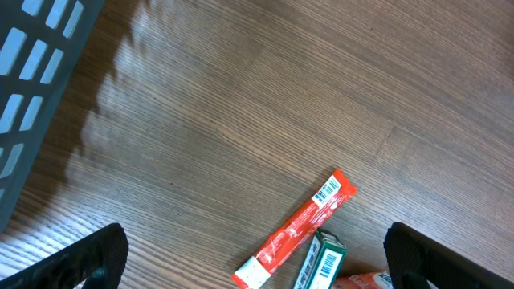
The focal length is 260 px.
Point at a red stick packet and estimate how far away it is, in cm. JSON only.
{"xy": [299, 228], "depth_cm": 26.7}
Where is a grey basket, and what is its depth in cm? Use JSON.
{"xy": [45, 25], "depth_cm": 15.6}
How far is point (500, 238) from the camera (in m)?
0.315
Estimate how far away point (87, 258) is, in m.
0.074
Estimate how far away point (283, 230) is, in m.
0.266
